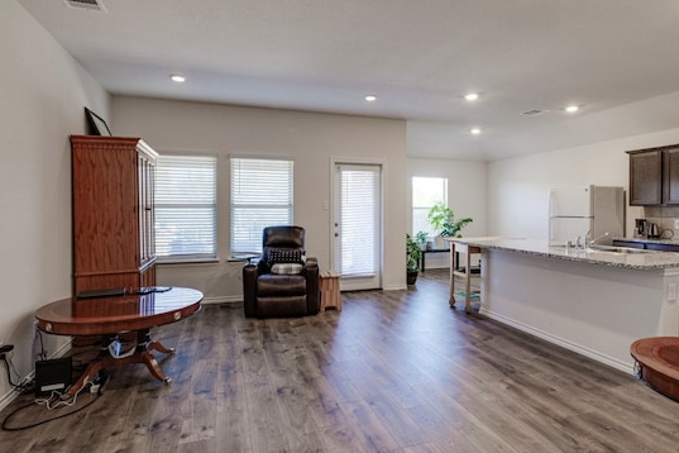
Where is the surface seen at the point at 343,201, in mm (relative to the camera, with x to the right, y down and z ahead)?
(64, -387, 5953)

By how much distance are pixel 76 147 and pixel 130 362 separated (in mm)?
2007

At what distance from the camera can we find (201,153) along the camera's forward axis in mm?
5288

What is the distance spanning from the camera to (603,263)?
302 centimetres

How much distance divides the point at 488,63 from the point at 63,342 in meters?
4.72

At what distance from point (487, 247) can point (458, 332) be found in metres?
1.06

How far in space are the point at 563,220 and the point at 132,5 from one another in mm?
6178

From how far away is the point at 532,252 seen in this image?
146 inches

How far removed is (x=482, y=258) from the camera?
4.91 m

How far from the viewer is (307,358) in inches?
137

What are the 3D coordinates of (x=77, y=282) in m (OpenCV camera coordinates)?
(-2.38, 0.50, 3.62)

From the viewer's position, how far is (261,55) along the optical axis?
3.53 metres

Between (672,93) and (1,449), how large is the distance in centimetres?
678

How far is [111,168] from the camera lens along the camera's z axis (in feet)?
12.0

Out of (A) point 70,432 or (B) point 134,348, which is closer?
(A) point 70,432

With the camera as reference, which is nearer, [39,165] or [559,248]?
[39,165]

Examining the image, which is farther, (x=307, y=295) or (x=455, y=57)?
(x=307, y=295)

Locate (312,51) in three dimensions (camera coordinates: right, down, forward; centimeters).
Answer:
(-24, -158, 343)

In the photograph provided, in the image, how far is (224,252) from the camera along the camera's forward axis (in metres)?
5.46

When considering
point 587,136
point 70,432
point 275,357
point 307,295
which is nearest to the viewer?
point 70,432

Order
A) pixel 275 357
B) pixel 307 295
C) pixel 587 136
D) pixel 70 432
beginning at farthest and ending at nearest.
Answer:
pixel 587 136 → pixel 307 295 → pixel 275 357 → pixel 70 432

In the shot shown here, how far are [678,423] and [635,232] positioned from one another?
4.14 meters

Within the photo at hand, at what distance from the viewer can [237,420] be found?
2.48 meters
